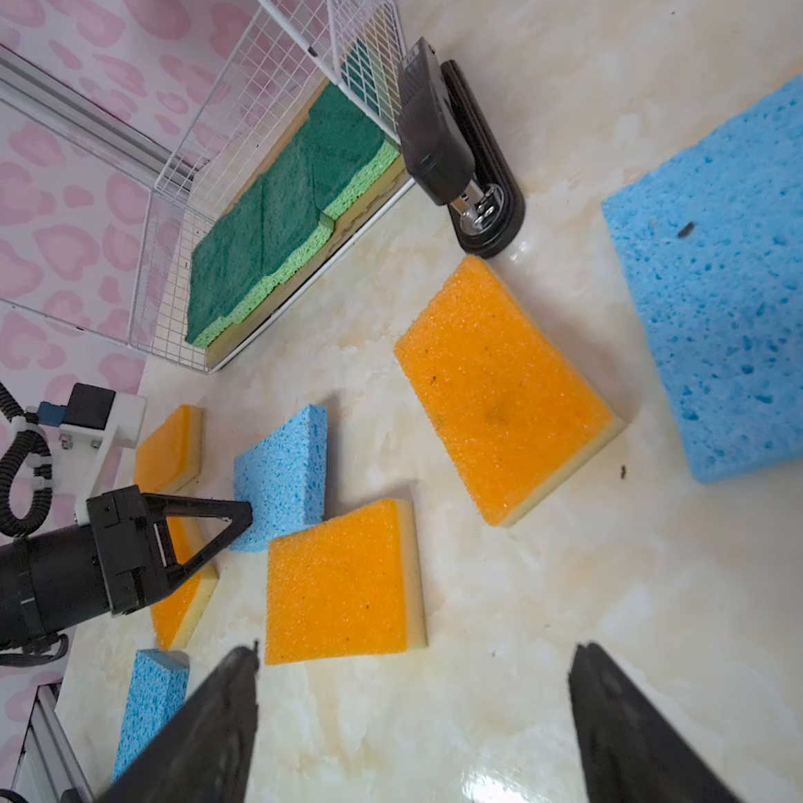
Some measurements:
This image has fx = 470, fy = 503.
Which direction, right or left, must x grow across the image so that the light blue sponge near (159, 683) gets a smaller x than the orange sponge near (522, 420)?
Right
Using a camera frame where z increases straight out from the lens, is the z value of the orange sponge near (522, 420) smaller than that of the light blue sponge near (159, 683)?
Yes
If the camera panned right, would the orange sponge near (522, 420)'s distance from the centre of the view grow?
No
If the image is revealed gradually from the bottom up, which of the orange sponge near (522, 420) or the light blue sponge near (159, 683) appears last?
The orange sponge
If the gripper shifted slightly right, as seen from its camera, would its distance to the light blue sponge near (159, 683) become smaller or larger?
Larger
